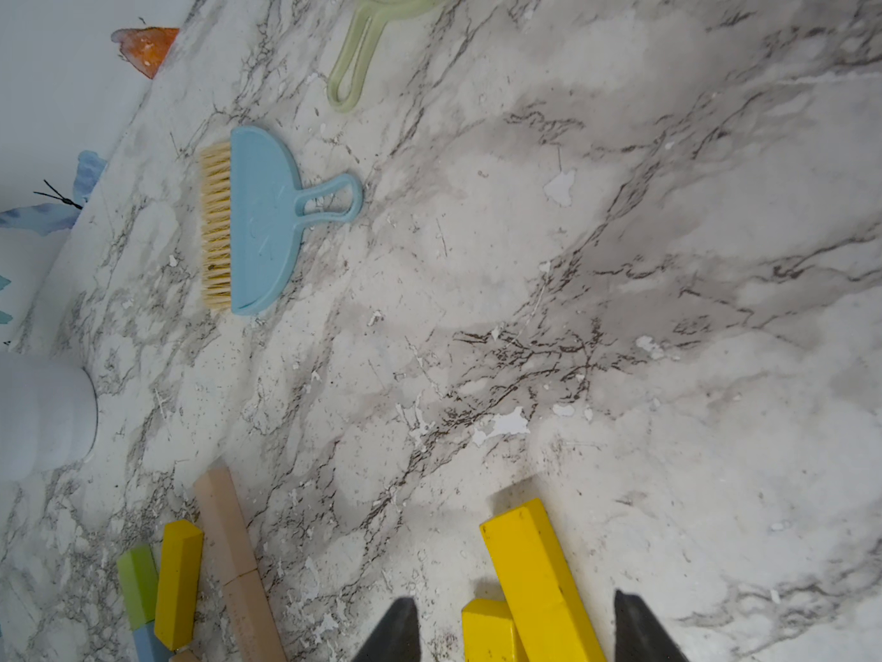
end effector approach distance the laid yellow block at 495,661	0.06 m
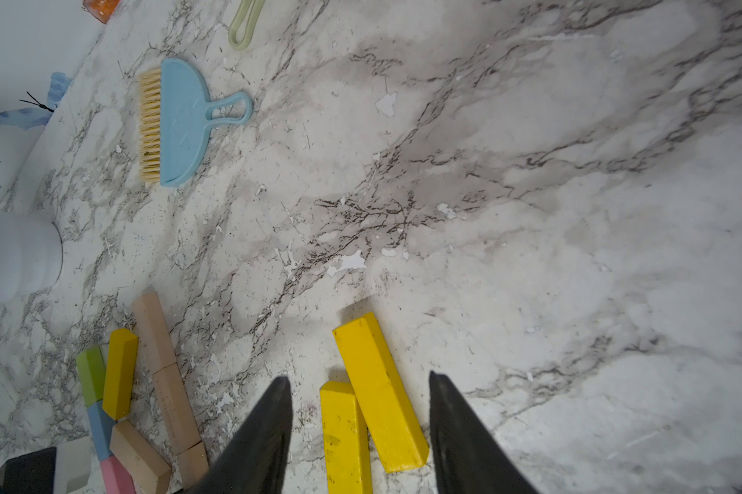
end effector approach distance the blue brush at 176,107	0.26 m
